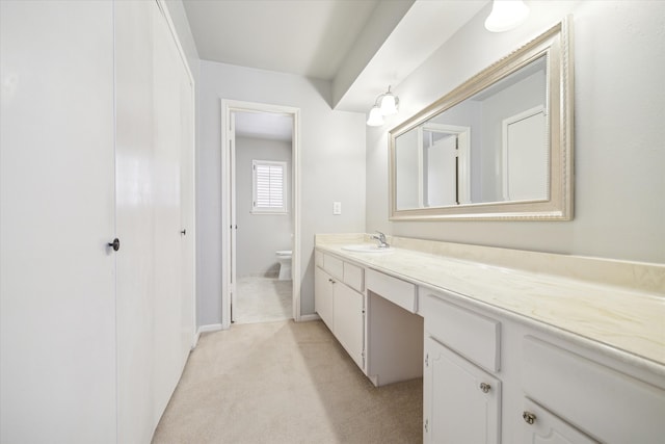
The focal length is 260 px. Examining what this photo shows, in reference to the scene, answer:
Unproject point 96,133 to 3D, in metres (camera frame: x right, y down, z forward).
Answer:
(-0.68, -0.25, 0.75)

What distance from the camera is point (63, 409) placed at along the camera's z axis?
650 mm

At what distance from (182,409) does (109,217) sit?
1.18m

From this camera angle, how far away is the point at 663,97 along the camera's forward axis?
739 millimetres

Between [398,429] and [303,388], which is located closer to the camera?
[398,429]

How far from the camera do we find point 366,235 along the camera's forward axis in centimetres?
269

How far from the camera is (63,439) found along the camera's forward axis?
646 mm

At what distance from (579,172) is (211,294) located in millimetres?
2615

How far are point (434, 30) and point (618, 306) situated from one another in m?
1.54

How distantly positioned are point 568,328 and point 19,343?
1.18m

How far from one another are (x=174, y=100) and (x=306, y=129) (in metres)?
1.28

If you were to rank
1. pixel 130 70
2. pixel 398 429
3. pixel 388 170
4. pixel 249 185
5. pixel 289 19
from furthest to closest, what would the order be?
pixel 249 185, pixel 388 170, pixel 289 19, pixel 398 429, pixel 130 70

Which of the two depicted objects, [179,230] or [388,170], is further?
[388,170]

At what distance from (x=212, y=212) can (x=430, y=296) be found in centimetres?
209

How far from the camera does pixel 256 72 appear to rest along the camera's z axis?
2498 mm

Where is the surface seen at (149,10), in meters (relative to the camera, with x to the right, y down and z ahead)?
(-0.81, -0.93, 1.14)

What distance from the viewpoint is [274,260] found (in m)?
4.80

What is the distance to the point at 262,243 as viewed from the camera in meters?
4.72

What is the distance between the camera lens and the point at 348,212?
274cm

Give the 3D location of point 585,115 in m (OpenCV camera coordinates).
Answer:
(0.89, -0.37, 0.92)

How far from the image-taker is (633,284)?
2.53 ft

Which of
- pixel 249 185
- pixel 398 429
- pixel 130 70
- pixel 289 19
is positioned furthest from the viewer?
pixel 249 185

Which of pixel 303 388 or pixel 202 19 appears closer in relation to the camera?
pixel 303 388
